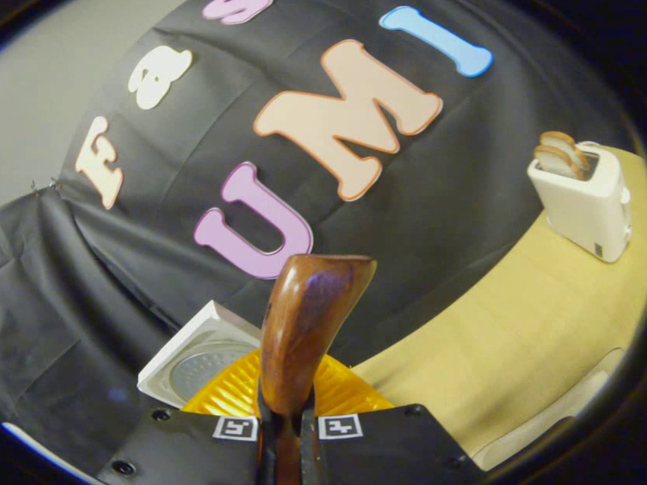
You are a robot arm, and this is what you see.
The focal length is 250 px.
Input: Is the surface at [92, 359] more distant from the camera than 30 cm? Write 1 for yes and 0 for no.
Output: 1
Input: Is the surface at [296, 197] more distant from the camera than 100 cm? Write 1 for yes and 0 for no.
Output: 0
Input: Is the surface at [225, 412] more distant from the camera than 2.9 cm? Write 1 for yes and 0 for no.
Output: 1
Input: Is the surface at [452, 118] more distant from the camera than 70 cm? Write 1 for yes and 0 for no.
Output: 0
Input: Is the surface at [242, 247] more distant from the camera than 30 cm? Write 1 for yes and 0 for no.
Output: 1
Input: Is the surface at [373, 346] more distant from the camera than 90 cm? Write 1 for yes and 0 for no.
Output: 0
